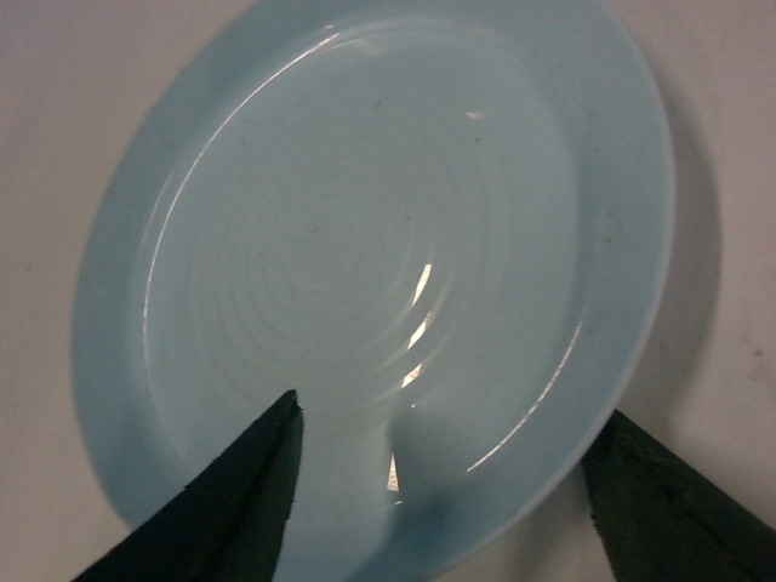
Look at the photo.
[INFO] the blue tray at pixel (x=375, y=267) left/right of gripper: left
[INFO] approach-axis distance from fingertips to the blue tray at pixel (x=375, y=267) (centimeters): 5
